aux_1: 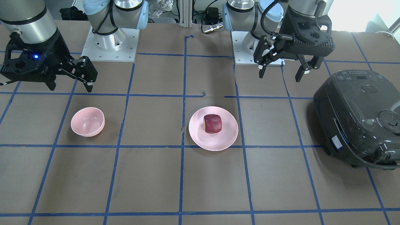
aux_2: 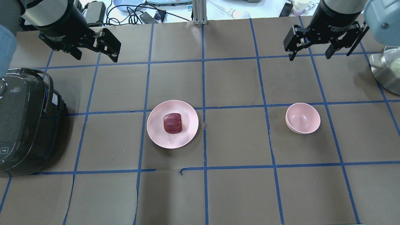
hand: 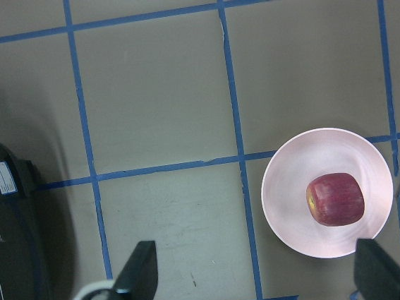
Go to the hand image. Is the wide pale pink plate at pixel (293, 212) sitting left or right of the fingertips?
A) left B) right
B
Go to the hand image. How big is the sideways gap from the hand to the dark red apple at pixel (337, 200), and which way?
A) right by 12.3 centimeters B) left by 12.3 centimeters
A
